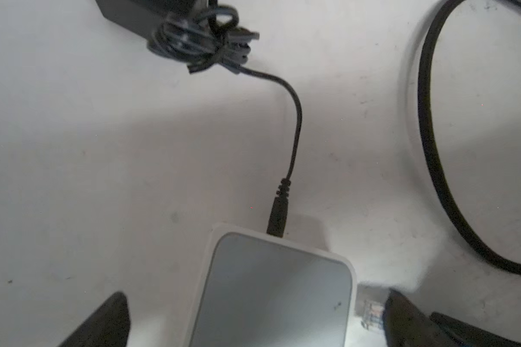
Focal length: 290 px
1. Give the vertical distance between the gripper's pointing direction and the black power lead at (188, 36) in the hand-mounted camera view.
0.073 m up relative to the gripper axis.
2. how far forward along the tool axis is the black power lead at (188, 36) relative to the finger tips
Approximately 0.041 m.
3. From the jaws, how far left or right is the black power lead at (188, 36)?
For the black power lead at (188, 36): 0.021 m to the left.
